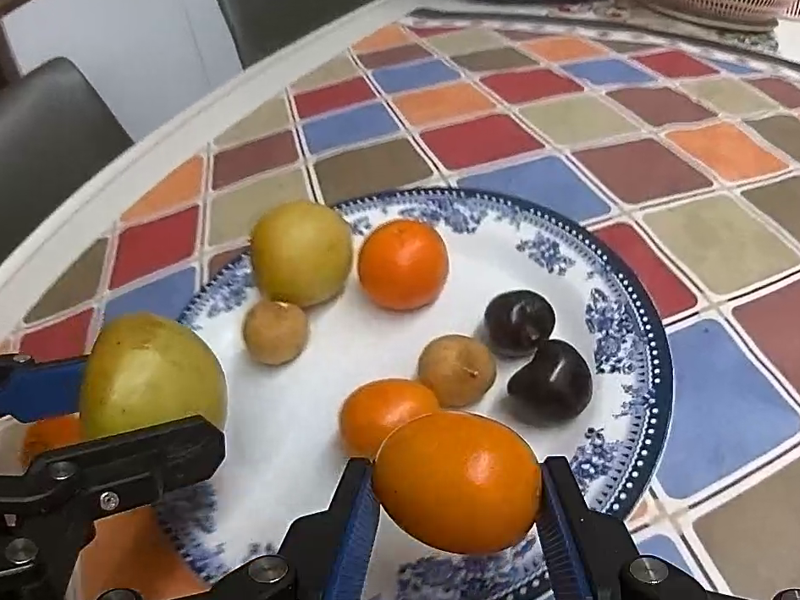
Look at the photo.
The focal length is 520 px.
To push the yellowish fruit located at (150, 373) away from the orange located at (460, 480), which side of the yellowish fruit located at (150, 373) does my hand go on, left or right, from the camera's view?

Right

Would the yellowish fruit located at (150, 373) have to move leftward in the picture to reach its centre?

No

